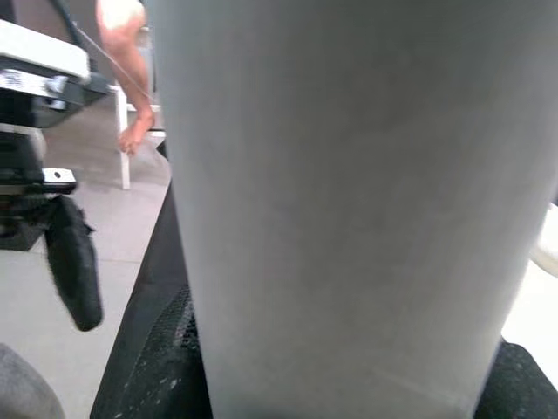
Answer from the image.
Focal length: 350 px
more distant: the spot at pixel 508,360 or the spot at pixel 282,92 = the spot at pixel 508,360
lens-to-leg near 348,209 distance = 4.9 centimeters
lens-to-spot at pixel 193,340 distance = 6.6 centimeters
